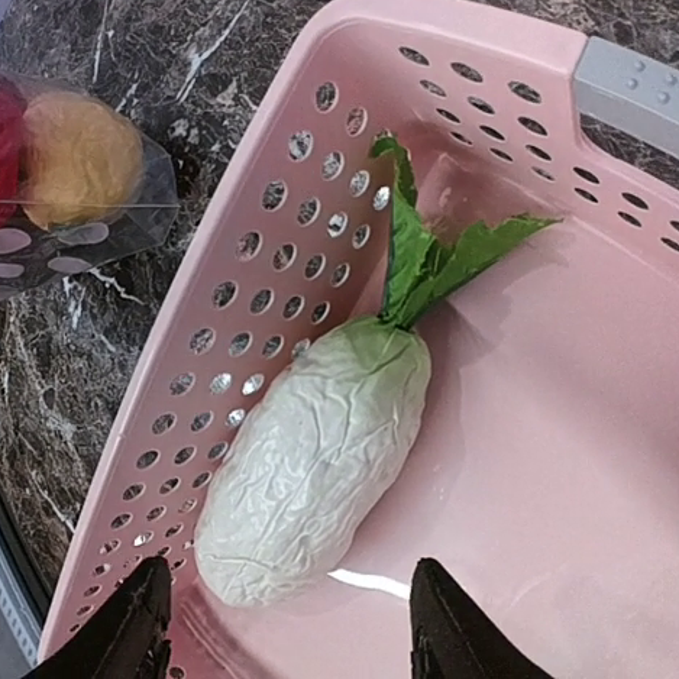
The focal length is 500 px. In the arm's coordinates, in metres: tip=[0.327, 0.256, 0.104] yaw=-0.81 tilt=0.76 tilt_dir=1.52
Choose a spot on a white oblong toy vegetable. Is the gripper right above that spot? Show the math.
White oblong toy vegetable: at (323, 446)
Where the gripper would land: (425, 494)
Offset right in the picture ~ -0.017 m
Offset up in the picture ~ 0.023 m
Picture right, in the arm's axes = (cos(yaw), sin(yaw)) = (cos(-0.81), sin(-0.81)) = (0.689, -0.724)
Picture up, in the arm's axes = (-sin(yaw), cos(yaw)) = (0.724, 0.689)
Move = offset right * picture right + offset up * picture up = -0.017 * (0.689, -0.724) + 0.023 * (0.724, 0.689) = (0.005, 0.028) m
New position = tip + move = (0.327, 0.256) + (0.005, 0.028) = (0.332, 0.284) m
Length of the move = sqrt(0.005**2 + 0.028**2) = 0.028 m
Lined up (within 0.02 m)? 0.028 >= 0.02, so no
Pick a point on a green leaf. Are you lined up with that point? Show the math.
Green leaf: at (426, 270)
Where the gripper would land: (425, 494)
Offset right in the picture ~ 0.011 m
Offset up in the picture ~ 0.074 m
Picture right, in the arm's axes = (cos(yaw), sin(yaw)) = (cos(-0.81), sin(-0.81)) = (0.689, -0.724)
Picture up, in the arm's axes = (-sin(yaw), cos(yaw)) = (0.724, 0.689)
Move = offset right * picture right + offset up * picture up = 0.011 * (0.689, -0.724) + 0.074 * (0.724, 0.689) = (0.061, 0.043) m
New position = tip + move = (0.327, 0.256) + (0.061, 0.043) = (0.388, 0.299) m
Length of the move = sqrt(0.061**2 + 0.043**2) = 0.075 m
Lined up (within 0.02 m)? 0.075 >= 0.02, so no
